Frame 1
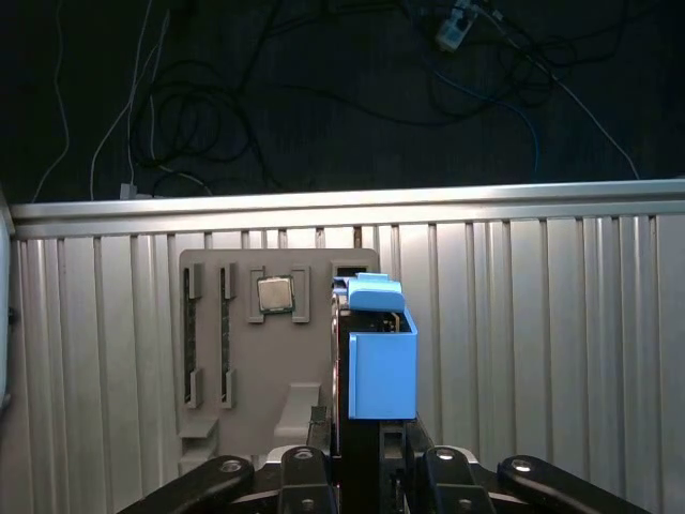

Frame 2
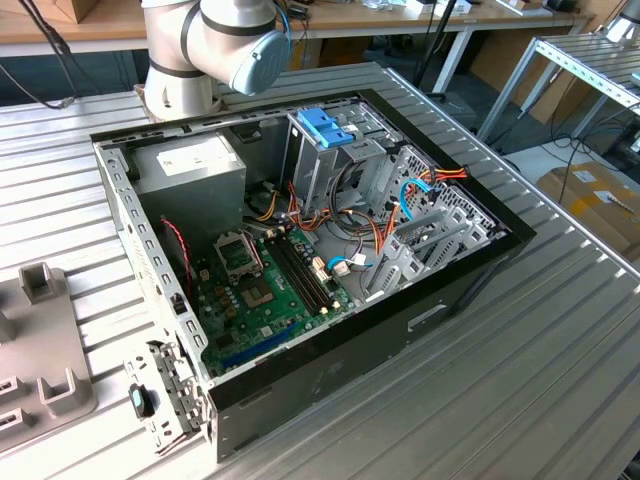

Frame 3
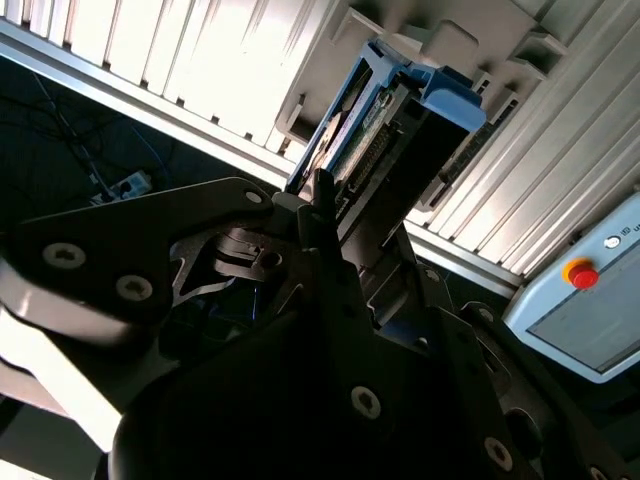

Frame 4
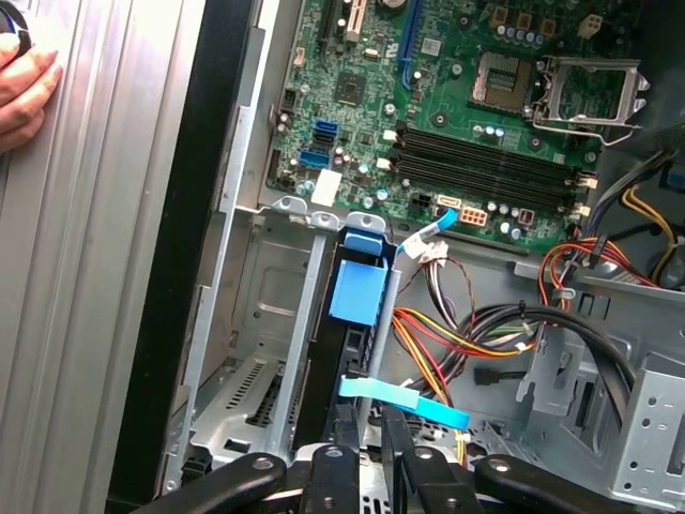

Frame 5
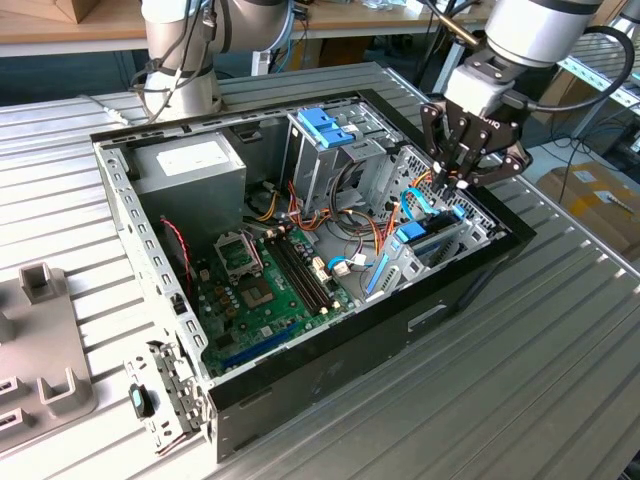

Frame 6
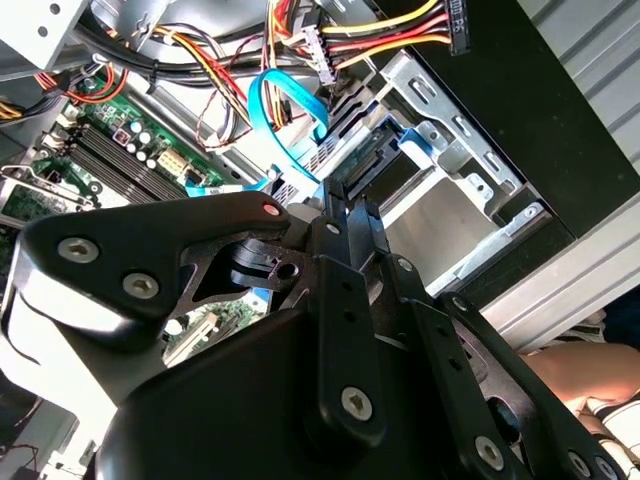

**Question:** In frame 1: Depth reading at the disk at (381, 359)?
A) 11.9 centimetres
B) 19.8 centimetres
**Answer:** A)

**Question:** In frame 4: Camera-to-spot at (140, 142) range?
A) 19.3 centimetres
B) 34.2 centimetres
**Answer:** B)

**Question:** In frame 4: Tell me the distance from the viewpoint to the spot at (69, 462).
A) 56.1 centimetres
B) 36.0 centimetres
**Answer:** B)

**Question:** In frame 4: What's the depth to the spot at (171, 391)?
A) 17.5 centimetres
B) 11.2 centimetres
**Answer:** A)

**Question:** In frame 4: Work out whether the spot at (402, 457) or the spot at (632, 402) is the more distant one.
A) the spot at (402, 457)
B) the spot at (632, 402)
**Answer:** B)

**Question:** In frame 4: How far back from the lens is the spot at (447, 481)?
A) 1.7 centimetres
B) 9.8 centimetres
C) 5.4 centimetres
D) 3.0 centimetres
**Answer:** B)

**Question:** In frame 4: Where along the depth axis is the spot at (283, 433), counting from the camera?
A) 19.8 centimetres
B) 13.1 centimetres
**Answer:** A)

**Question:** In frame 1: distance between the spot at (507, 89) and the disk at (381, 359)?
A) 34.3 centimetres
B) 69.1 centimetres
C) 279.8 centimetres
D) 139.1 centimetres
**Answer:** D)

